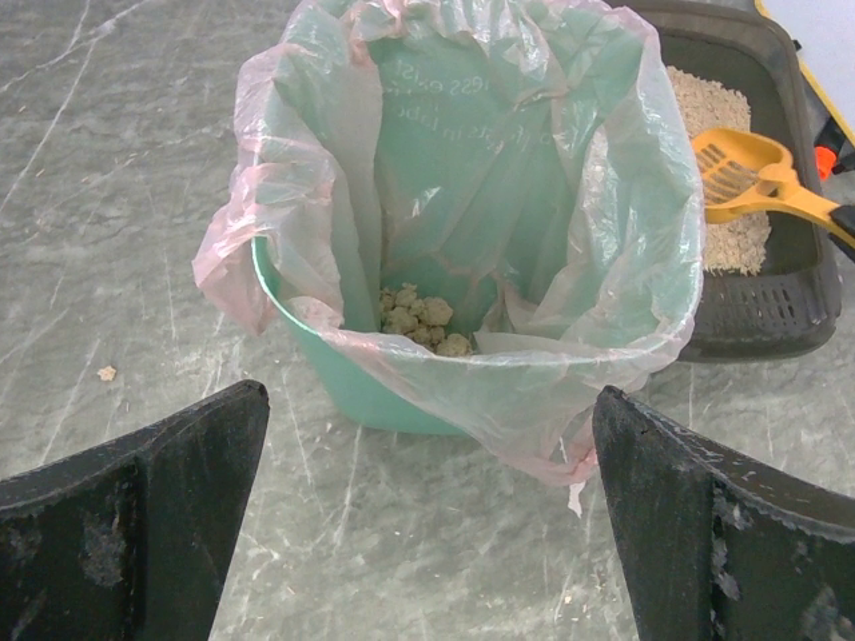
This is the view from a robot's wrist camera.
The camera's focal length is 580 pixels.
<question>What is the remaining forward travel for the fingers to reach the litter box located at [768, 314]? Tell me briefly.</question>
<answer>Still 23.2 cm.</answer>
<question>Gripper needs to go left or right to reach the litter box located at [768, 314]? Tell me briefly.</question>
<answer>right</answer>
